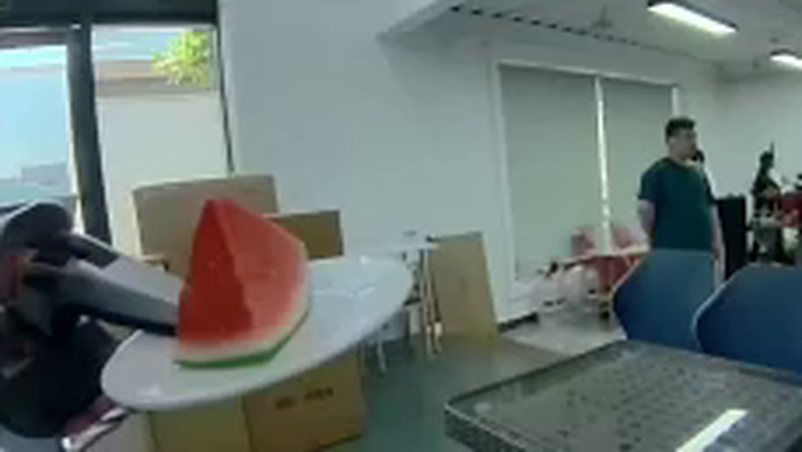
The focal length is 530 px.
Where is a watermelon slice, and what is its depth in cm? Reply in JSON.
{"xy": [246, 285], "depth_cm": 22.1}
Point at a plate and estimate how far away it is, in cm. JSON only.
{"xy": [337, 320], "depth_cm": 23.1}
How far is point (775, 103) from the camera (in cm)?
593.6
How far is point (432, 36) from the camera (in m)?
4.147
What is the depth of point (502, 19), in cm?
453.9
